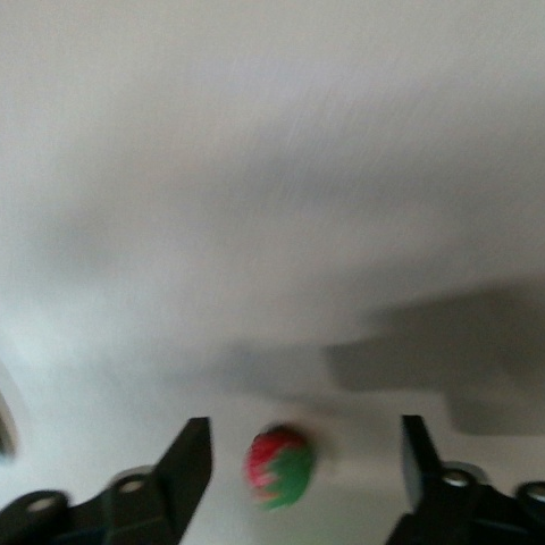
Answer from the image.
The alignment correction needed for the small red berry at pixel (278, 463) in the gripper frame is 1.4 centimetres left and 2.6 centimetres down.
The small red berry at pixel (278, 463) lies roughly 3.9 centimetres from the fingertips.
